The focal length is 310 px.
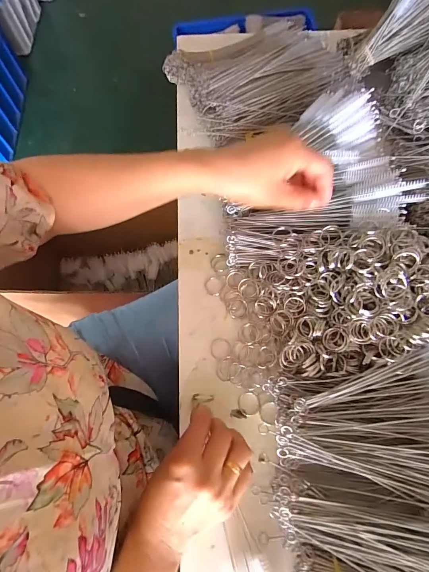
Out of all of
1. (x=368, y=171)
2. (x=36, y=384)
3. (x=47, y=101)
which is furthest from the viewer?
(x=47, y=101)

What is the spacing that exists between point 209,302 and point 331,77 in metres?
0.38

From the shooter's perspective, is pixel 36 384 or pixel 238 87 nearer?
pixel 36 384

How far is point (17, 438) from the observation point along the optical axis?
0.19 m

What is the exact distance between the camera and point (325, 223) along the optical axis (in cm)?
37.2

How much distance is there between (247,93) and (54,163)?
304 millimetres

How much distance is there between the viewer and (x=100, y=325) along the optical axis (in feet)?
1.52

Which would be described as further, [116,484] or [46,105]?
[46,105]

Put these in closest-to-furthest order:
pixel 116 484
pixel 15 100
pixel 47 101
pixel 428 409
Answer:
1. pixel 116 484
2. pixel 428 409
3. pixel 15 100
4. pixel 47 101

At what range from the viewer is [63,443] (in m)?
0.21

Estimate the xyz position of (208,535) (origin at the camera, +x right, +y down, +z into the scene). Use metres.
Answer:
(-0.006, 0.252, 0.309)

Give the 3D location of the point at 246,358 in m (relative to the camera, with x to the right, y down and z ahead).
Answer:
(0.037, 0.085, 0.360)

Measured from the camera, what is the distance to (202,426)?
0.29 meters

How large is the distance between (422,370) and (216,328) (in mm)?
219

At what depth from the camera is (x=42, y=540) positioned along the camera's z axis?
17.4 centimetres

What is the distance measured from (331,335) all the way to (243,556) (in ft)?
0.77

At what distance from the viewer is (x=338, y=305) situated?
1.135ft

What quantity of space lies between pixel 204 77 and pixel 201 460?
502mm

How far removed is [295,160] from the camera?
0.27 metres

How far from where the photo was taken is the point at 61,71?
1523 mm

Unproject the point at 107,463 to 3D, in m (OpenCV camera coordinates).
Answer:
(-0.086, 0.142, 0.245)

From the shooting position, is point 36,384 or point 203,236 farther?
point 203,236

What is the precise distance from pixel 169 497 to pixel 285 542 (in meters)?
0.14
